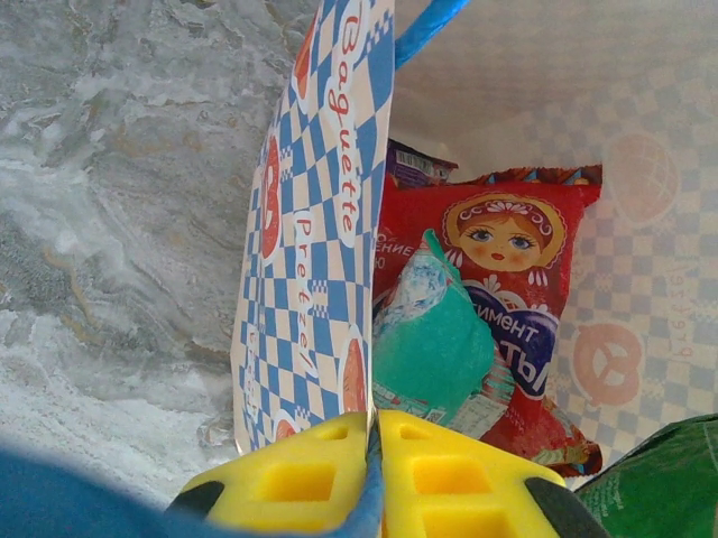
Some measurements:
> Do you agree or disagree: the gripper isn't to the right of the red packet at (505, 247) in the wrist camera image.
Agree
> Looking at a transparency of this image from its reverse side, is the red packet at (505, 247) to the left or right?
Left
